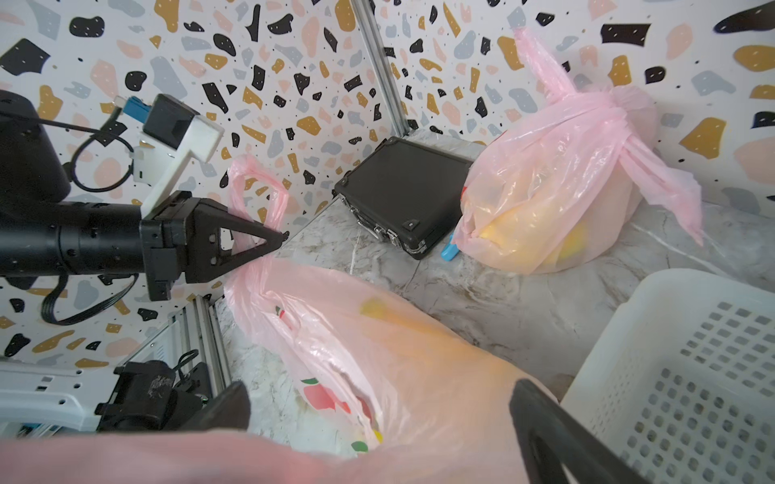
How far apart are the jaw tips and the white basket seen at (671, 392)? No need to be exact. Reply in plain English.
36 centimetres away.

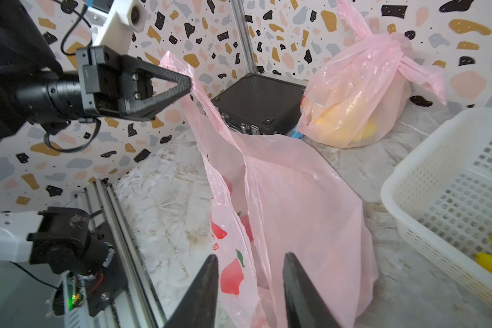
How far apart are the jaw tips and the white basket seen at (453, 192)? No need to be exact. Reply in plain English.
43 centimetres away.

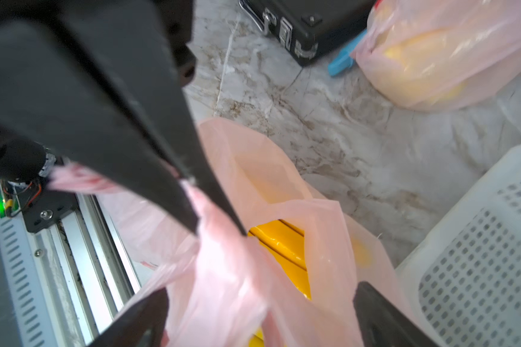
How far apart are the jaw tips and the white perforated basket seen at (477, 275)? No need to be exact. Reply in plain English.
33 centimetres away.

